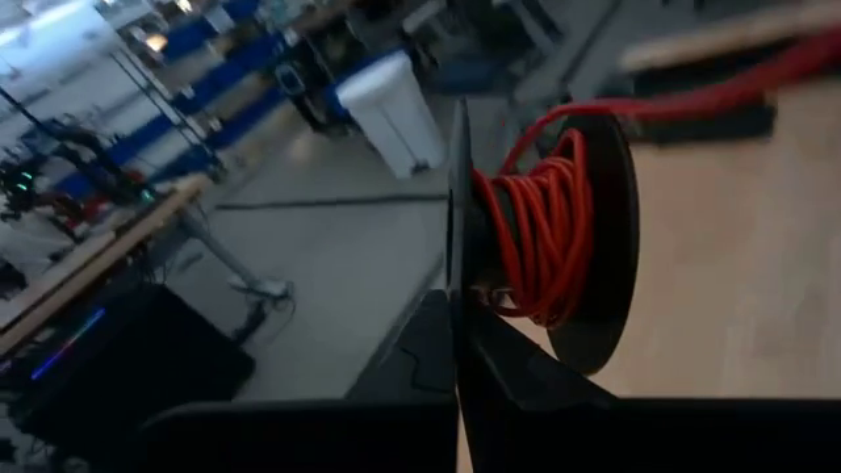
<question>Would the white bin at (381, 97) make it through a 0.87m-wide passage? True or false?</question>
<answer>true</answer>
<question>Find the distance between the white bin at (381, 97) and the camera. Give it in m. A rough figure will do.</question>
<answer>2.3m</answer>
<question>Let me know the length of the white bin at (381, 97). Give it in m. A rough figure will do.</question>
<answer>0.6m</answer>
